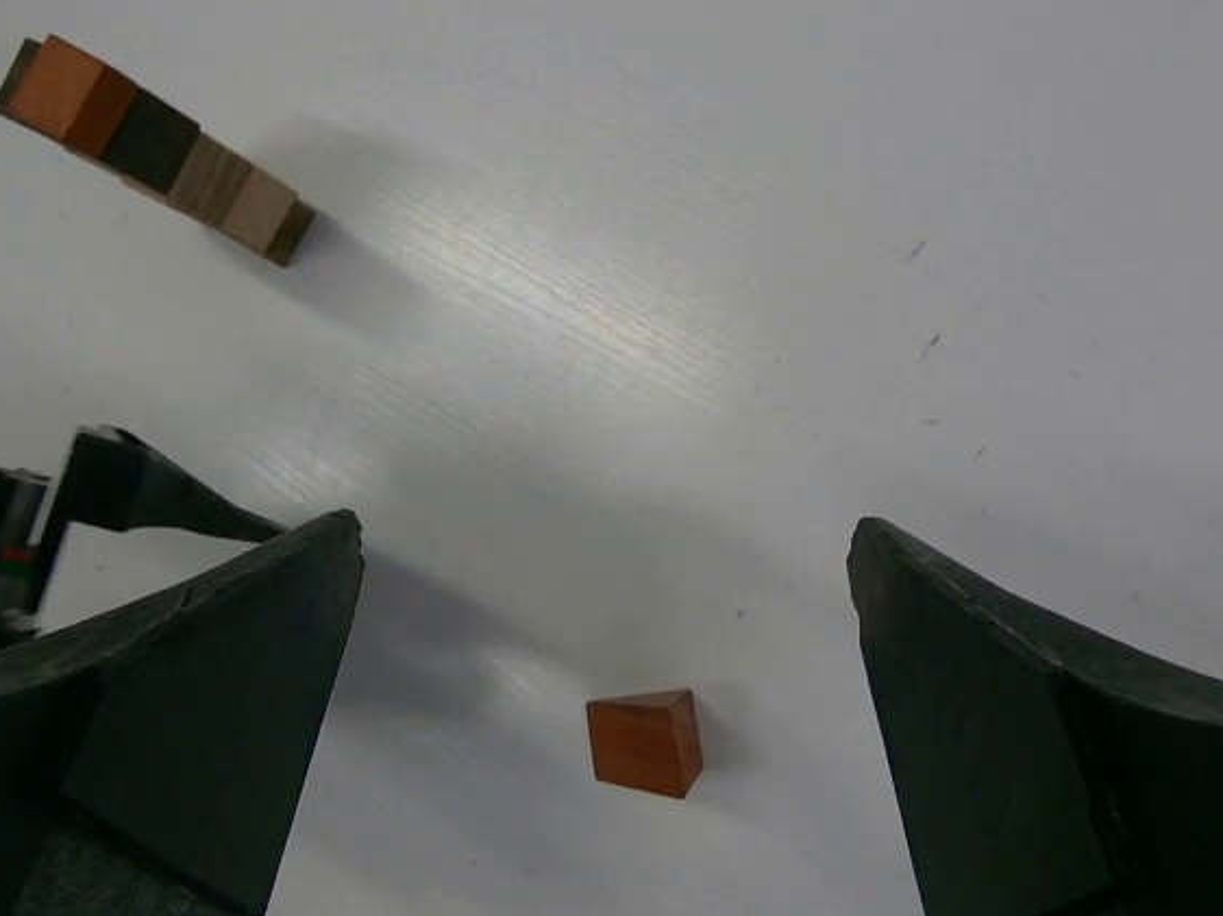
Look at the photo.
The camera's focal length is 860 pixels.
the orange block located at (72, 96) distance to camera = 28 cm
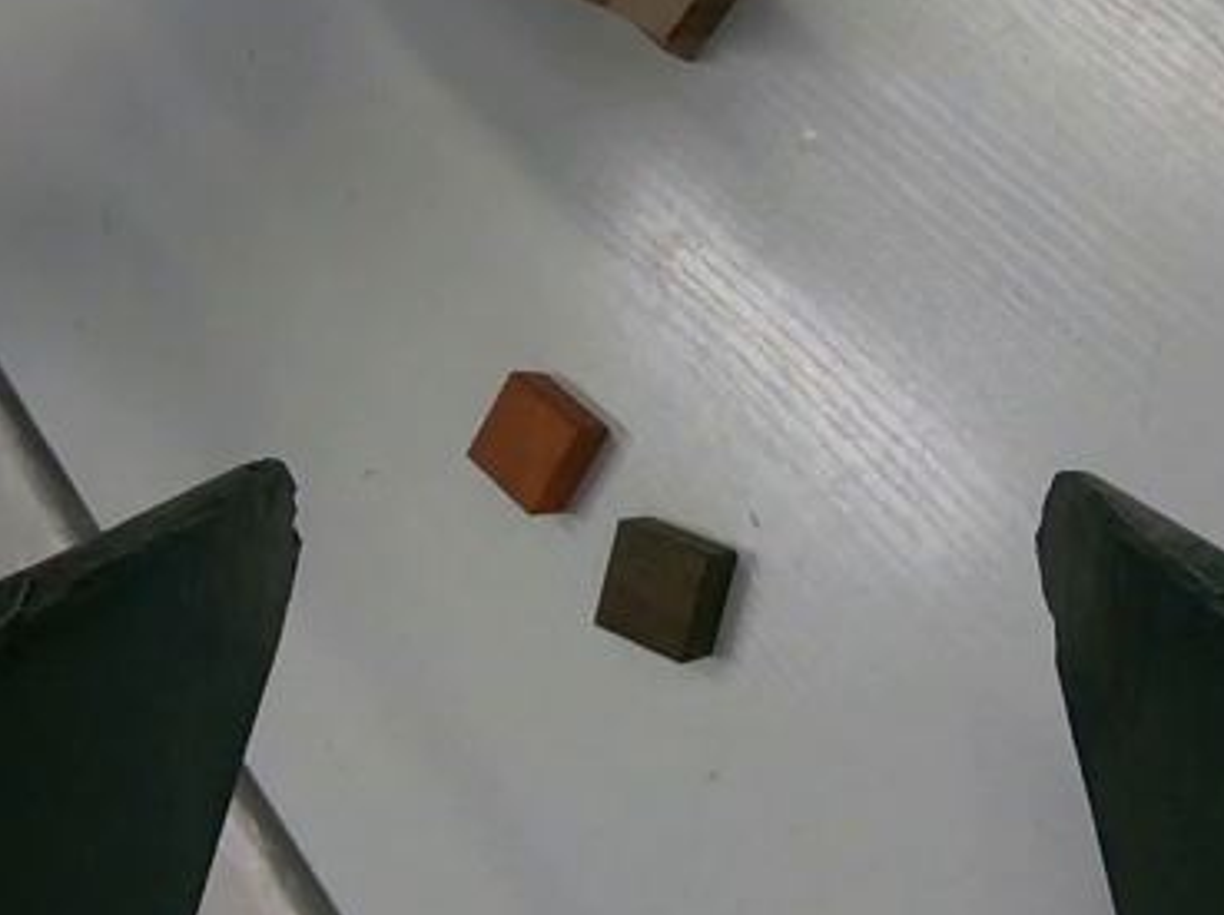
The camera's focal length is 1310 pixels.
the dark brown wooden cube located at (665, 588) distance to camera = 34 cm
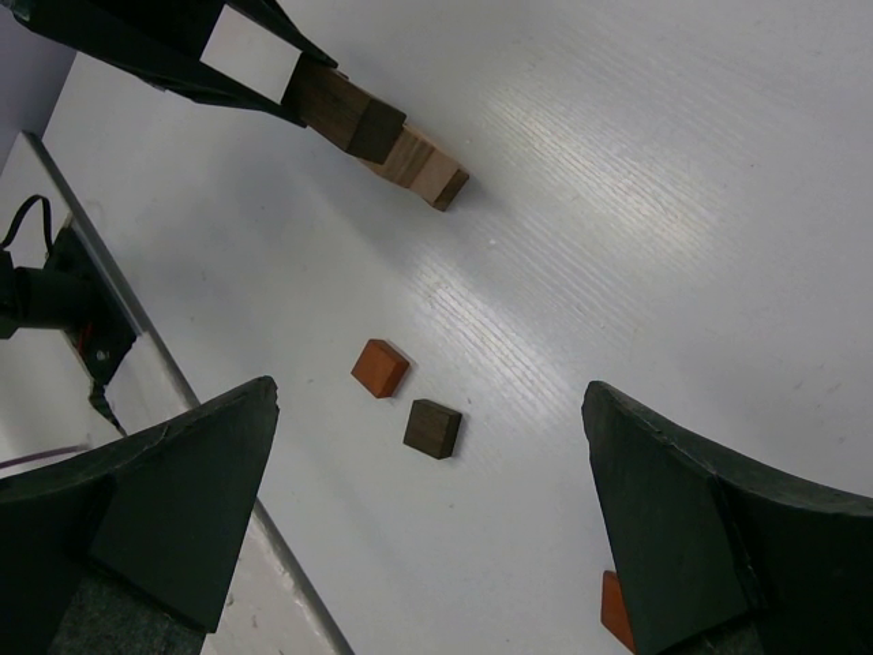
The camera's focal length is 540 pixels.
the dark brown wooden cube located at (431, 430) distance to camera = 34 cm
